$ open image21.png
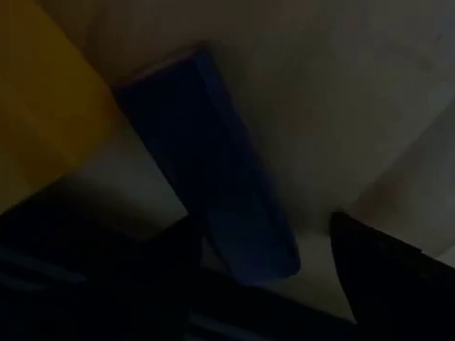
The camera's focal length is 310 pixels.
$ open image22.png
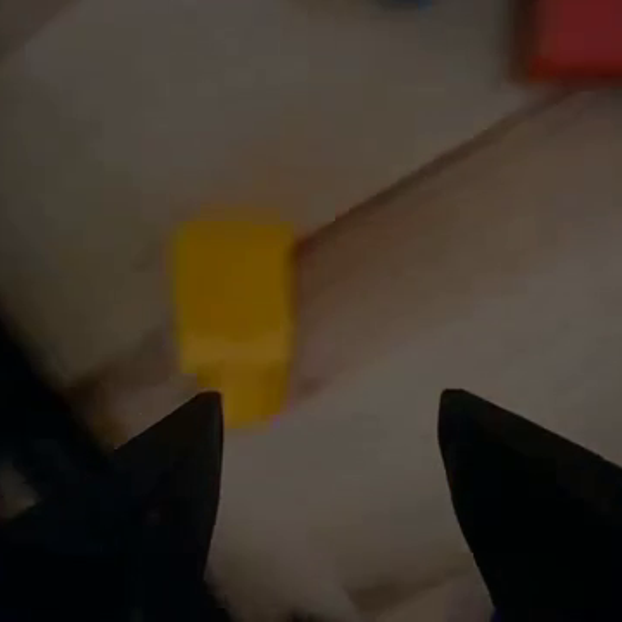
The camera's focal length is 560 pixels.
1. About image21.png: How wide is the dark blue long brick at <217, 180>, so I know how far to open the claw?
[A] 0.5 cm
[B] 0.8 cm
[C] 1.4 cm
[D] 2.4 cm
D
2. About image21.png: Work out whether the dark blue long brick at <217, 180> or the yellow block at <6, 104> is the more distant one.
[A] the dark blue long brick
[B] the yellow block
A
